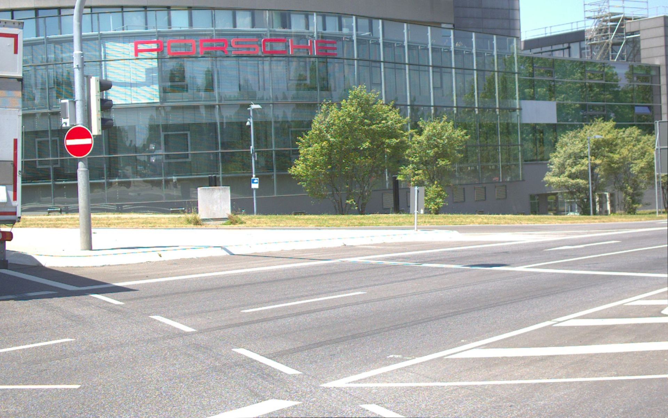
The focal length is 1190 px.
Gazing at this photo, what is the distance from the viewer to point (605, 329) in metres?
13.0

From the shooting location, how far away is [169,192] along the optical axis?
181 feet

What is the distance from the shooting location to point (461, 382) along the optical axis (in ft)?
31.5

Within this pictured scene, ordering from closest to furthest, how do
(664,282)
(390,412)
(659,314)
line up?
(390,412)
(659,314)
(664,282)

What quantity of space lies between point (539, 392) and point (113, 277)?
36.8ft

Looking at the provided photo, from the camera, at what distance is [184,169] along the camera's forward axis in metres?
55.0

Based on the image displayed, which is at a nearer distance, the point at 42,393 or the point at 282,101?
the point at 42,393

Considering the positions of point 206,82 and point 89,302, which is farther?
point 206,82

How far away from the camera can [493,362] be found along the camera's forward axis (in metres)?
10.7

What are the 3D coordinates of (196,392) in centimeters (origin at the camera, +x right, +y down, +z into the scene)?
(-102, 140, 895)

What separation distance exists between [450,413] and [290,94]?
161 ft

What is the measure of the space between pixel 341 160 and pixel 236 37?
7970 mm

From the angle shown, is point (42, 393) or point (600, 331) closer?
point (42, 393)

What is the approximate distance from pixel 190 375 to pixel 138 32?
4614 cm

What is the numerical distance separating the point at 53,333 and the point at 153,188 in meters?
43.1

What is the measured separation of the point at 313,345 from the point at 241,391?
2.75 meters

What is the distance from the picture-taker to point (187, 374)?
32.4 ft

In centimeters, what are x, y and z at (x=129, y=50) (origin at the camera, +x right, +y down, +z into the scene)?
(-924, -699, 5455)

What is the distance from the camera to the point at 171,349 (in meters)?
11.3

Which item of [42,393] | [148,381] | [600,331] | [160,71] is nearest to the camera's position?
[42,393]

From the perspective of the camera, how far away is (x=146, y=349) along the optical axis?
11382 mm

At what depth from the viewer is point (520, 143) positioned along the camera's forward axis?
71096 mm

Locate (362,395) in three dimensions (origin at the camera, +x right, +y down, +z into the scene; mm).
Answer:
(225, 1414, 8912)
